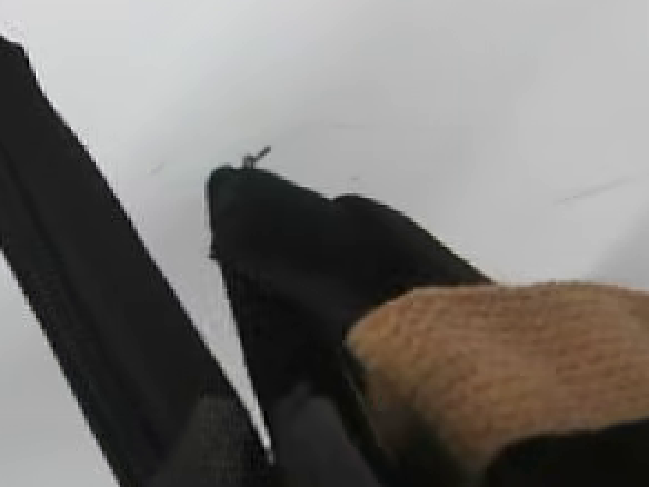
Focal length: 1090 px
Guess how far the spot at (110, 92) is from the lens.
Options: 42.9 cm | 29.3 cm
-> 42.9 cm
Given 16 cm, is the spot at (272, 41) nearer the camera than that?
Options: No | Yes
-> No
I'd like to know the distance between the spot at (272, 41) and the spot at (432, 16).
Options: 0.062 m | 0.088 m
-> 0.062 m
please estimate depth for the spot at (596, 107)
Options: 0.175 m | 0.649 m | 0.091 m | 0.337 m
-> 0.337 m
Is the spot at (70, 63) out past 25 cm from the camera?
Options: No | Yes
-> Yes
